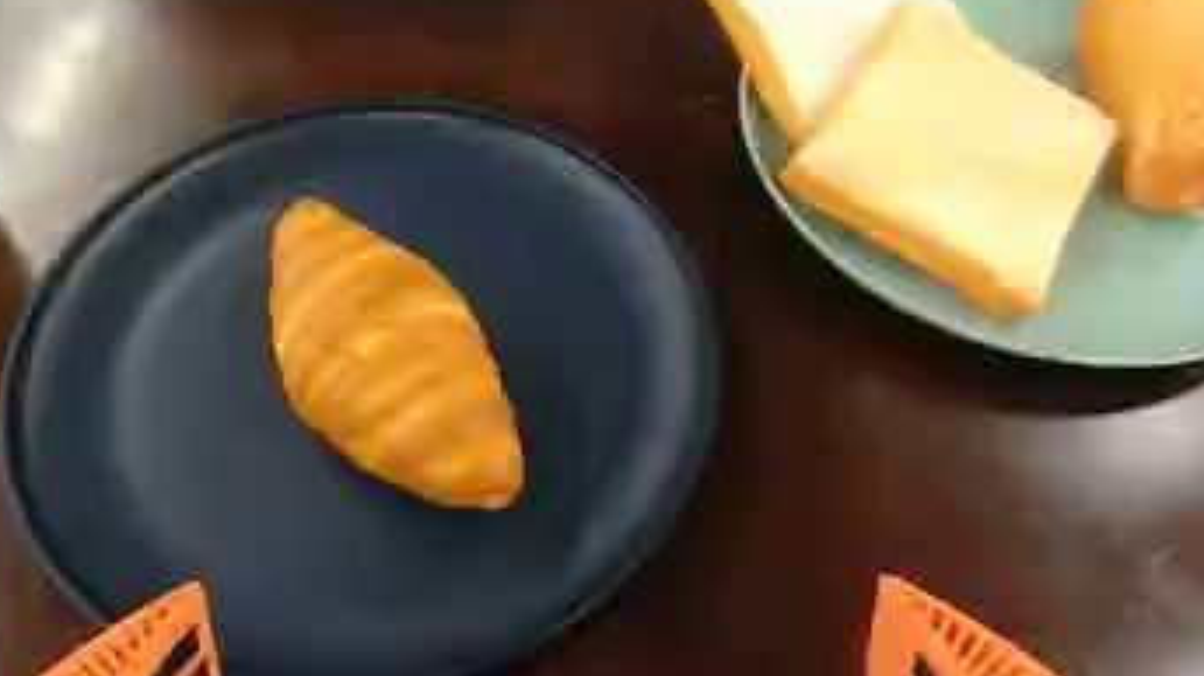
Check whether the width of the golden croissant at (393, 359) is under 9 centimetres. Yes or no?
Yes.
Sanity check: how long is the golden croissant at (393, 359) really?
10.3 centimetres.
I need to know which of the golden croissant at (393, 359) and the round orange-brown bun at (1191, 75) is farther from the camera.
The round orange-brown bun.
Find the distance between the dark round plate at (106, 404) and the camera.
30.2 centimetres.
